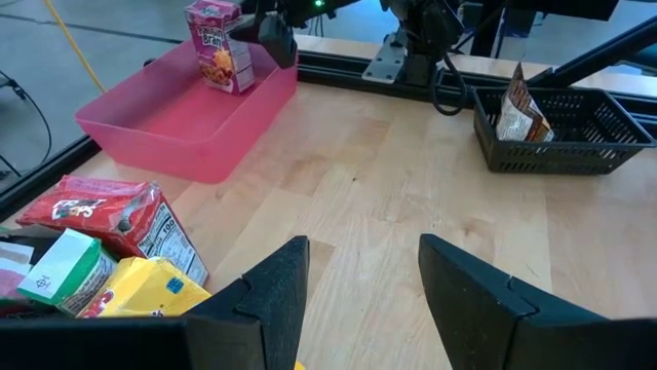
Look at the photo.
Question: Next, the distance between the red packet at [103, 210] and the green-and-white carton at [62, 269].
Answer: approx. 4.1cm

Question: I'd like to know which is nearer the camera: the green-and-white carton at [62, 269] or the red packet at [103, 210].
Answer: the green-and-white carton

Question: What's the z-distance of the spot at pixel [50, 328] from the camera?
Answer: approx. 3.6cm

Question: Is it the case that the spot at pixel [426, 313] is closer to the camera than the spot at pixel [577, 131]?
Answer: yes

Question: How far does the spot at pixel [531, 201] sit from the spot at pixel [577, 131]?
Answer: approx. 15.4cm

